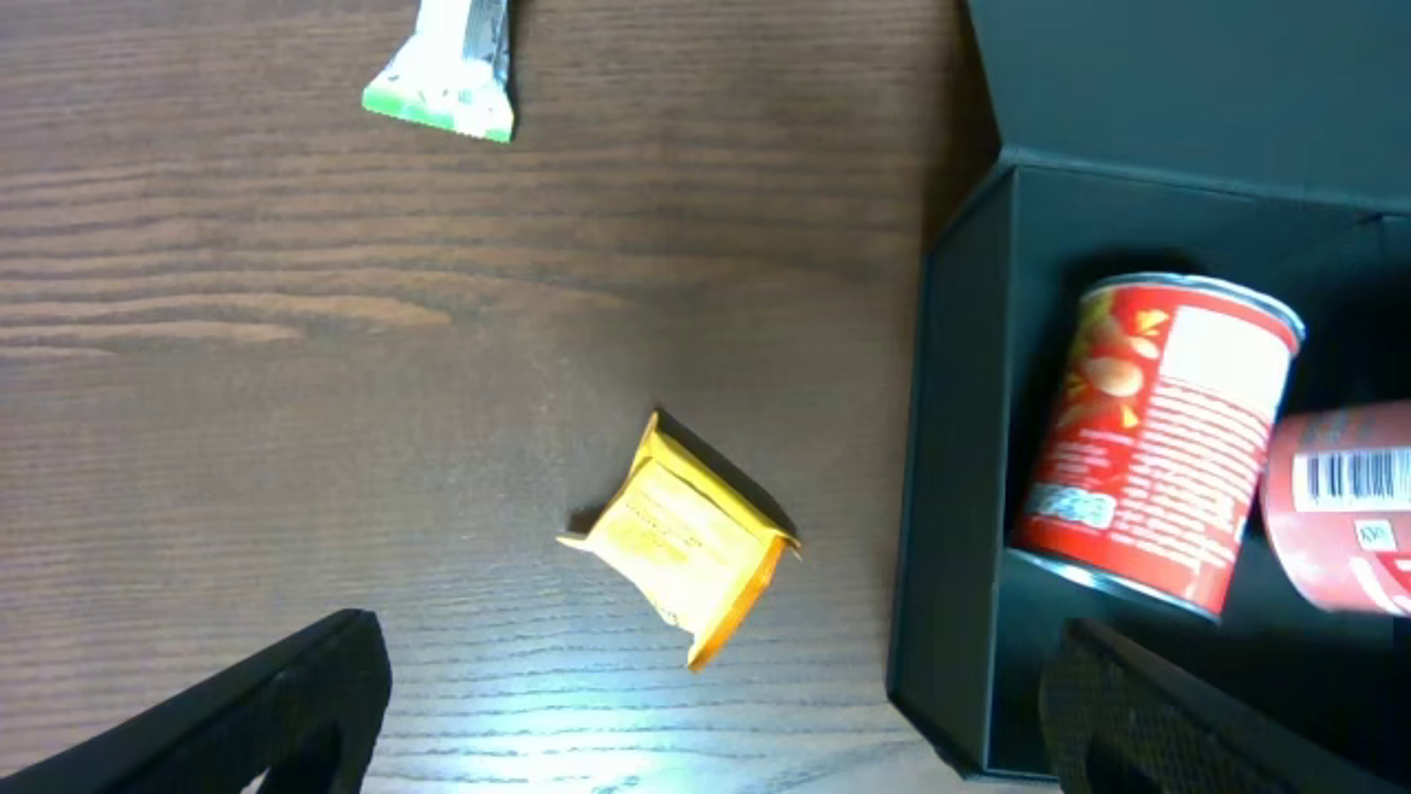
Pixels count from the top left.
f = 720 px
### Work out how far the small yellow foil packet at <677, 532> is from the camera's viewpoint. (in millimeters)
254 mm, roughly.

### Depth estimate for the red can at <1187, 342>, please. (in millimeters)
227 mm, roughly.

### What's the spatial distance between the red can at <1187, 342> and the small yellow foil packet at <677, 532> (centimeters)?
Just about 18 cm.

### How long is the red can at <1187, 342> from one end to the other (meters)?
Roughly 0.10 m at its longest.

